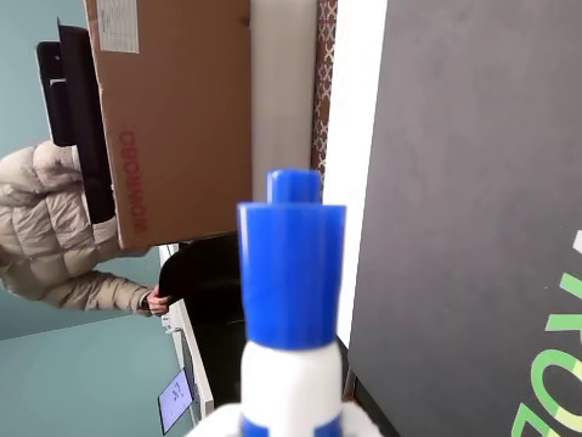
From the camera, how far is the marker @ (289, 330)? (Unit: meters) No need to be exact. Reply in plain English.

Measured from the camera, the marker @ (289, 330) is 0.08 m away.

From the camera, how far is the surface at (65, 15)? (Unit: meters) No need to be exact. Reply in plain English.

Measured from the camera, the surface at (65, 15) is 2.02 m away.

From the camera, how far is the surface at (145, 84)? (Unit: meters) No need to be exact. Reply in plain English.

Measured from the camera, the surface at (145, 84) is 0.57 m away.

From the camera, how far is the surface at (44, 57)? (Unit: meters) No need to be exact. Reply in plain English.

Measured from the camera, the surface at (44, 57) is 0.57 m away.

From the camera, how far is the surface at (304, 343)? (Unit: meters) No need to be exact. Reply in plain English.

Measured from the camera, the surface at (304, 343) is 0.08 m away.

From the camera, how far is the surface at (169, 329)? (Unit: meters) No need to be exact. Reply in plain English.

Measured from the camera, the surface at (169, 329) is 2.01 m away.

